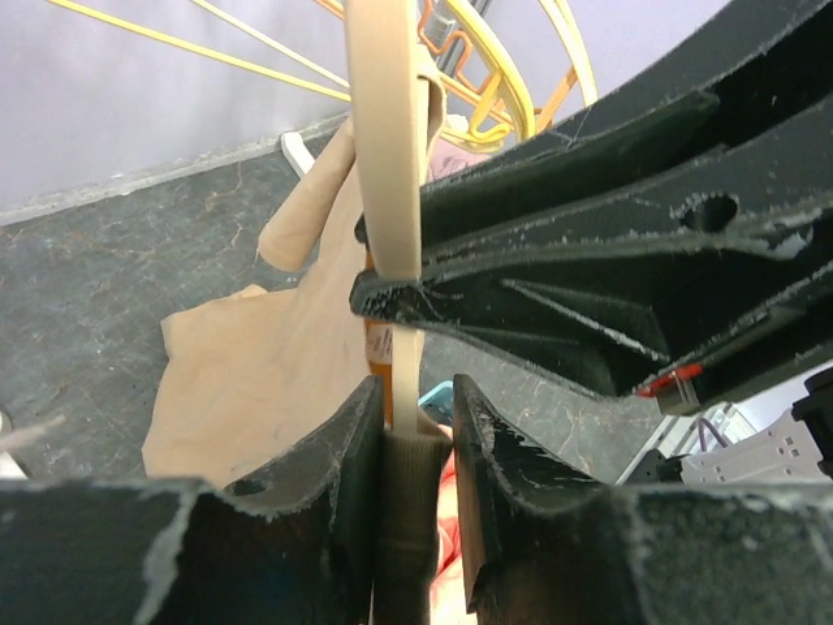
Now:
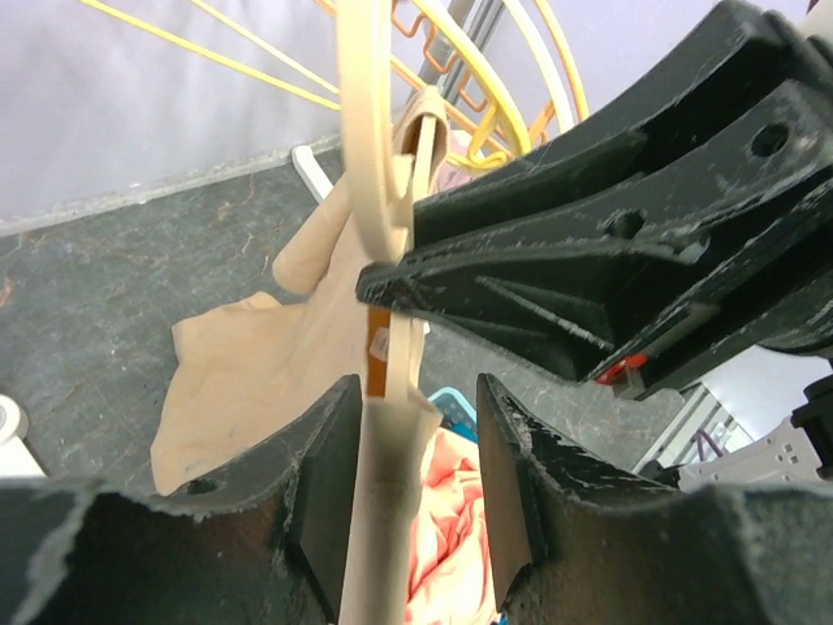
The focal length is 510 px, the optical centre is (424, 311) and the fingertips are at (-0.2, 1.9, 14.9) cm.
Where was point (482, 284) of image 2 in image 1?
[510, 289]
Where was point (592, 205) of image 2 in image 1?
[658, 187]
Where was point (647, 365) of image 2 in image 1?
[702, 375]
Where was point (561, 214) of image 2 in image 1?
[617, 200]
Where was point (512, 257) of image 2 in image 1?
[555, 256]
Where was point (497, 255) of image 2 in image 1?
[536, 255]
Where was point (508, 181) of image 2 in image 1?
[539, 158]
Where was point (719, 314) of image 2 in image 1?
[801, 318]
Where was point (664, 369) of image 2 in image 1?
[727, 381]
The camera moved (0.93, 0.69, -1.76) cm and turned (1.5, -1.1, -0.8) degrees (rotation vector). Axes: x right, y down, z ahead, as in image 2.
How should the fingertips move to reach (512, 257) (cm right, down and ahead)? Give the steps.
Same point in image 1: (555, 256)
Lens distortion: small
With the camera's turn undone = (555, 256) rotated by (-1.5, 1.1, 0.8) degrees = (566, 271)
Parallax in x = 566 − 512 = 54 px
Pixels from centre = 566 − 424 = 142 px
Depth = (focal length × move right − pixels from centre × move ahead) / parallax = (510 × 0.93 − 142 × (-1.76)) / 54 = (474.3 − (-249.92)) / 54 = 724.22 / 54 = 13.4 cm
Right of the camera = (x − centre x) × depth / focal length = (512 − 424) × 13.4 / 510 = 2.3 cm
Down from the camera = (y − centre y) × depth / focal length = (257 − 311) × 13.4 / 510 = -1.4 cm
From the fingertips = (right, down, depth) − fingertips = (2.3, -1.4, 13.4) − (-0.2, 1.9, 14.9) = (2.5, -3.3, -1.5) cm
Between the fingers? no
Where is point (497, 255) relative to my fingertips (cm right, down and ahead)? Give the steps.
Same point in image 1: (536, 255)
Lens distortion: small
With the camera's turn undone = (536, 255) rotated by (-1.5, 1.1, 0.8) degrees = (547, 270)
Parallax in x = 547 − 497 = 50 px
Pixels from centre = 547 − 424 = 123 px
Depth = (focal length × move right − pixels from centre × move ahead) / parallax = (510 × 0.93 − 123 × (-1.76)) / 50 = (474.3 − (-216.48)) / 50 = 690.78 / 50 = 13.8 cm
Right of the camera = (x − centre x) × depth / focal length = (497 − 424) × 13.8 / 510 = 2.0 cm
Down from the camera = (y − centre y) × depth / focal length = (255 − 311) × 13.8 / 510 = -1.5 cm
From the fingertips = (right, down, depth) − fingertips = (2.0, -1.5, 13.8) − (-0.2, 1.9, 14.9) = (2.2, -3.4, -1.1) cm
Between the fingers? no
